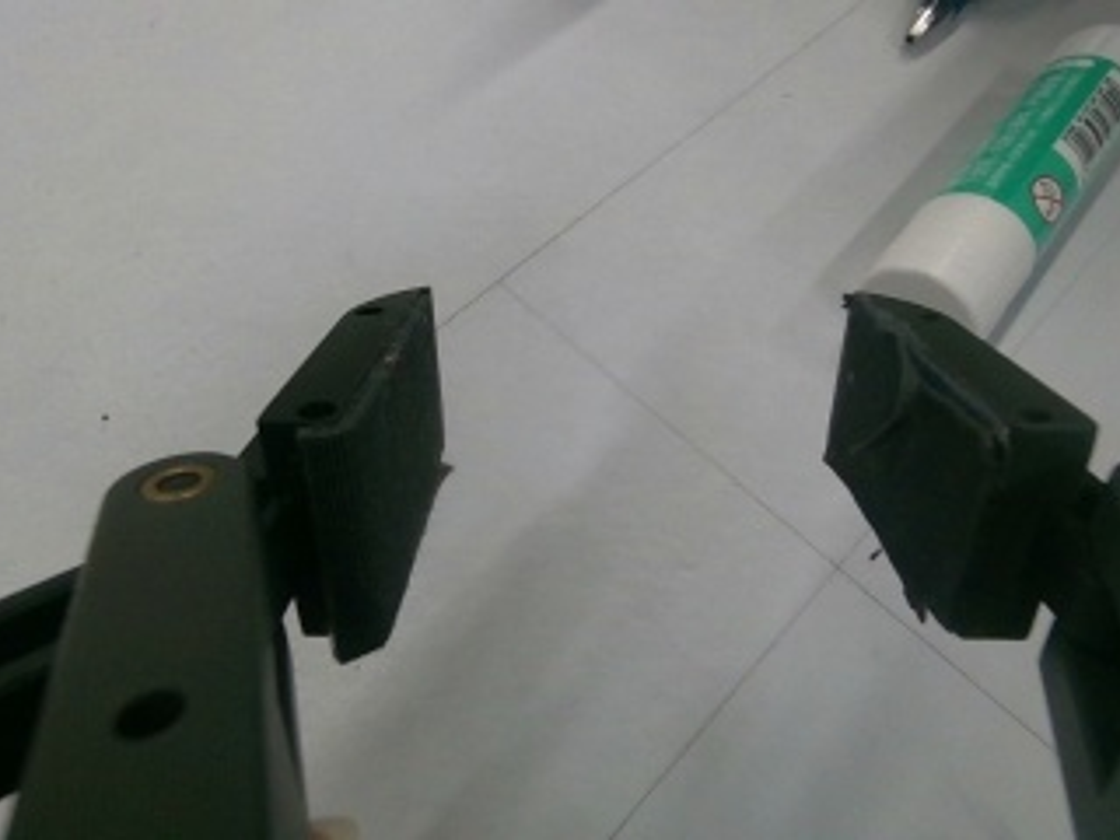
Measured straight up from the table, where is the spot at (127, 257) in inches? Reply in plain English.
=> Its height is 0.0 inches.
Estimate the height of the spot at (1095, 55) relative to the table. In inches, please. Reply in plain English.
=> It's 1.0 inches up.
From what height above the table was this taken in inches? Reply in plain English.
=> The camera is at 5.3 inches.
